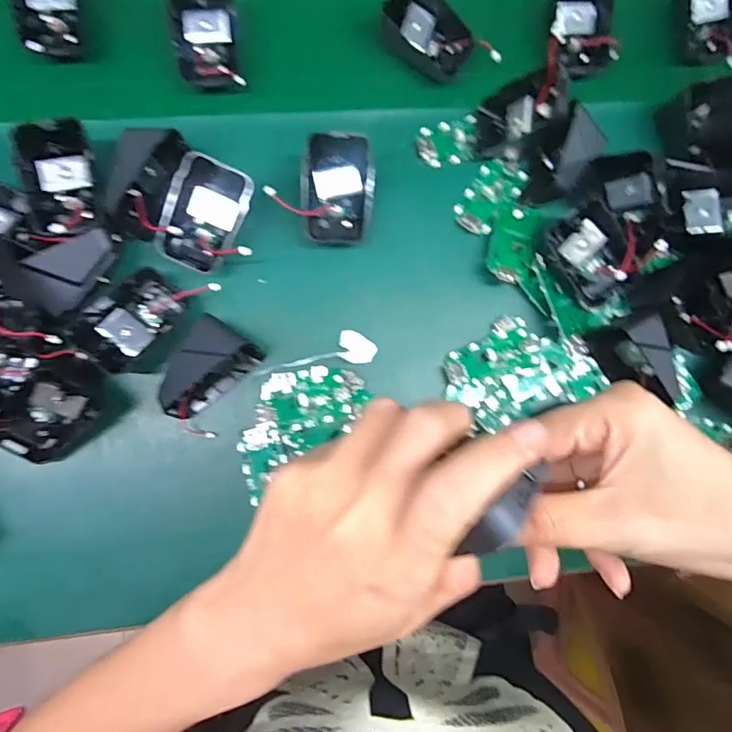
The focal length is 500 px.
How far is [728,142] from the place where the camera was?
0.35m

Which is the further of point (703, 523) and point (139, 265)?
point (139, 265)

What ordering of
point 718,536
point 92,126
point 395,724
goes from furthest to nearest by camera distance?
point 92,126 > point 395,724 > point 718,536

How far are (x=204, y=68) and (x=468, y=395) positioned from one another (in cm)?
30.1

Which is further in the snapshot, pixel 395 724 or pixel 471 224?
pixel 471 224

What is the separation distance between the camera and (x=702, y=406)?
369mm

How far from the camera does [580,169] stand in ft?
1.14

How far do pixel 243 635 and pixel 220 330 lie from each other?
0.613ft

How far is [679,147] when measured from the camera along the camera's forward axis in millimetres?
382

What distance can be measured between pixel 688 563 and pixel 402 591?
10.4cm

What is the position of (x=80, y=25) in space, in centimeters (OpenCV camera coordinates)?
(-20.3, -24.2, 35.5)

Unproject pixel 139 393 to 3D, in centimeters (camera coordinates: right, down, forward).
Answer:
(-15.2, 1.8, 33.5)

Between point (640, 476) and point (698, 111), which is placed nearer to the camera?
point (640, 476)

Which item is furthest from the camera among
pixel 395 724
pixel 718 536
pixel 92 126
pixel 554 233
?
pixel 554 233

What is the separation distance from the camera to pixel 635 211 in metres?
0.35

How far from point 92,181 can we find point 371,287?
196 millimetres

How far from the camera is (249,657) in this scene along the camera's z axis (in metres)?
0.19

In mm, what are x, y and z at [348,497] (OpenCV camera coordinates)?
(-6, 45, 172)

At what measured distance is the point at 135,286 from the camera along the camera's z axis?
332mm

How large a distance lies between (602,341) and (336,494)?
265 millimetres

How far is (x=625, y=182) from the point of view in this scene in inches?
13.63

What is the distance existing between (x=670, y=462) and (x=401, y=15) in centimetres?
35.1

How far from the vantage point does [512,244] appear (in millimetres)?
358
